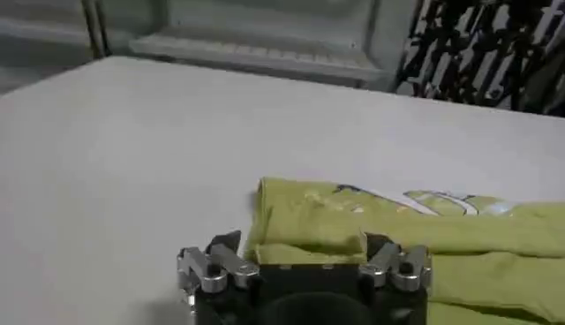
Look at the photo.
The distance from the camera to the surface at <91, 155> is 305mm.
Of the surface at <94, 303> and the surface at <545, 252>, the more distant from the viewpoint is the surface at <545, 252>.
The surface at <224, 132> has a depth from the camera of 380mm.
